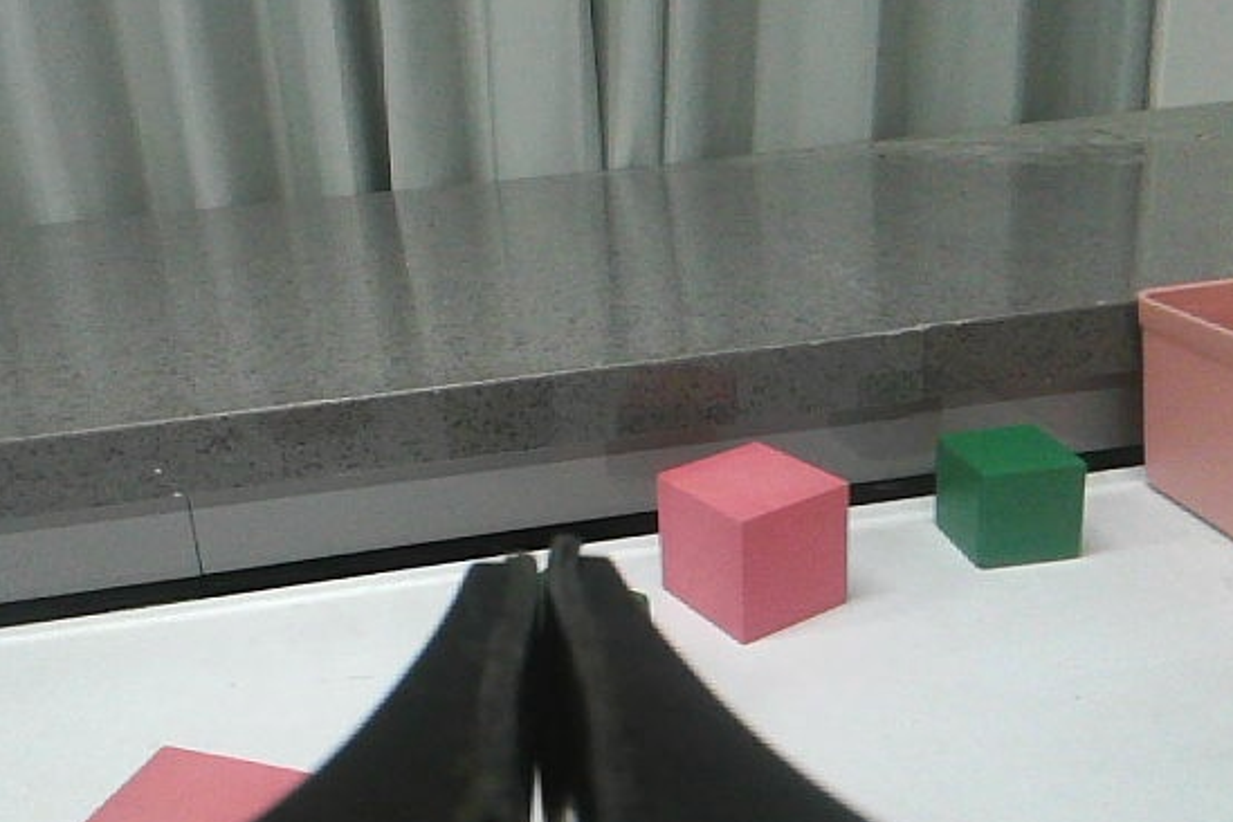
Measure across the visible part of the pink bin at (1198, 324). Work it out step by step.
Actual span ≈ 11.6 cm
Edge pixels: (1197, 284), (1197, 513)
Apparent span = 513 − 284 = 229 px
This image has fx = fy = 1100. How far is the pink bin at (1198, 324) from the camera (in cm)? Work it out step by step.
Depth = focal length × actual span / apparent span = 1100 × 11.6 / 229 = 55.7 cm
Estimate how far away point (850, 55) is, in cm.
118.6
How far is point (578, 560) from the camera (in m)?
0.12
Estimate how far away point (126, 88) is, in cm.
112.6
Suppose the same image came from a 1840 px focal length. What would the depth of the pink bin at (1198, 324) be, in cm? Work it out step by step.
Depth = focal length × actual span / apparent span = 1840 × 11.6 / 229 = 93.2 cm
